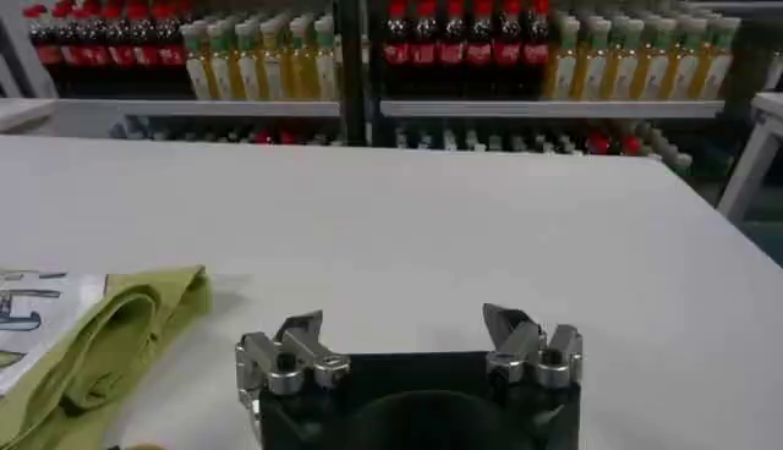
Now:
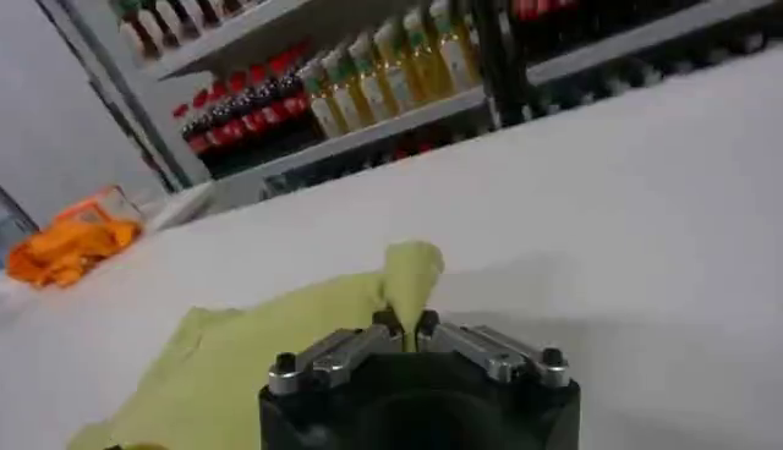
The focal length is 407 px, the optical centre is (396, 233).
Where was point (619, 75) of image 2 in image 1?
[452, 130]
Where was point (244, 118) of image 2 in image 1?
[111, 48]
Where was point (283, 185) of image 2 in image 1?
[143, 127]
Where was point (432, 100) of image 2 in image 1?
[299, 99]
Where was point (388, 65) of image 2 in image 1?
[268, 54]
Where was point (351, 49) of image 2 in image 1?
[238, 27]
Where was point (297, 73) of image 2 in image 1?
[180, 28]
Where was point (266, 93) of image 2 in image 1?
[141, 33]
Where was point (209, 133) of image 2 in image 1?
[65, 49]
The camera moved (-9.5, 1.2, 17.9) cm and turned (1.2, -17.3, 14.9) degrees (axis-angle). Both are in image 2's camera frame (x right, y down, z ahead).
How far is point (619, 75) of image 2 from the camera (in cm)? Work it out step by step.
In image 1: (452, 130)
Lens distortion: small
Corrected for the turn = (452, 130) rotated by (-1.2, 17.3, -14.9) degrees = (554, 102)
Disparity in x = 554 - 619 = -65 px
Pixels from centre = 554 - 396 = 158 px
Depth = (focal length * move right - pixels from centre * move ahead) / disparity = (407 * (-9.5) - 158 * 17.9) / (-65) = (-3866.5 - 2828.2) / (-65) = -6694.7 / (-65) = 103.0 cm
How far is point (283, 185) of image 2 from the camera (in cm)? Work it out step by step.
In image 1: (143, 127)
Lens distortion: small
Corrected for the turn = (143, 127) rotated by (-1.2, 17.3, -14.9) degrees = (275, 194)
Disparity in y = 194 - 185 = 9 px, too small to triangulate
Depth ~ 143.6 cm
